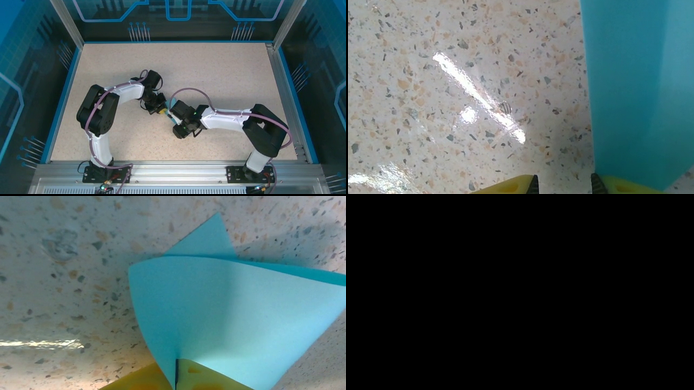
If the end effector should aim straight at the paper near (670,58), what in-plane move is needed? Use a full sentence.
Pointing the fingers straight at the paper near (670,58) calls for a shift of 36 millimetres right and 41 millimetres up.
Along the tool's pointing axis, how far past the tip is the paper near (670,58)? Use a full sentence.
Looking down the gripper's axis, the fingertips are behind the paper near (670,58) by 19 millimetres.
